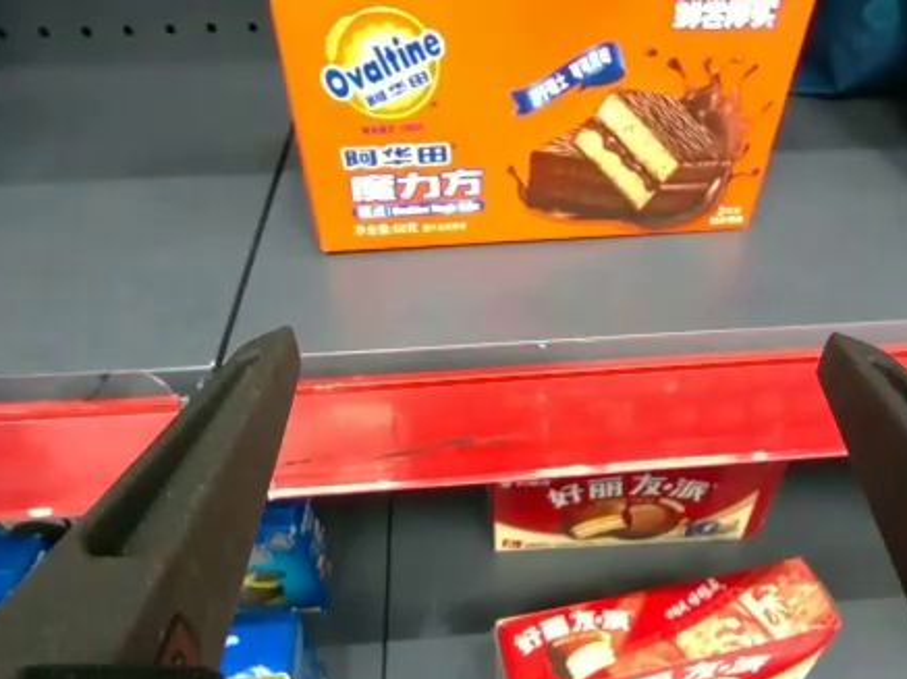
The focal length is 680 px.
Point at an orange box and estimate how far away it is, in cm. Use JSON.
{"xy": [540, 115], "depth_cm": 24.7}
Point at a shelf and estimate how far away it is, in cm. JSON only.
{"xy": [102, 248], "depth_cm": 28.0}
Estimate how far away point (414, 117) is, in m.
0.237
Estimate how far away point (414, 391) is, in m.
0.234
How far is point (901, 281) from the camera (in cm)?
27.2
